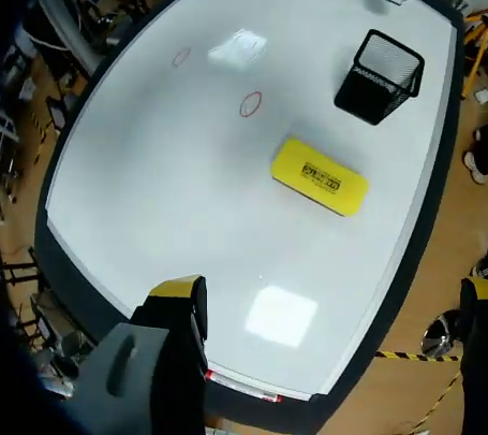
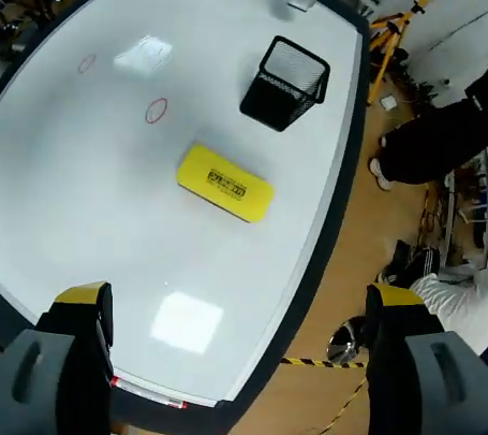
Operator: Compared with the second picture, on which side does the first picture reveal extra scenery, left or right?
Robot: Left
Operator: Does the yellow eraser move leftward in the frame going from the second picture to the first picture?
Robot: No
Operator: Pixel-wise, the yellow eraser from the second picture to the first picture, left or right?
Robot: Right
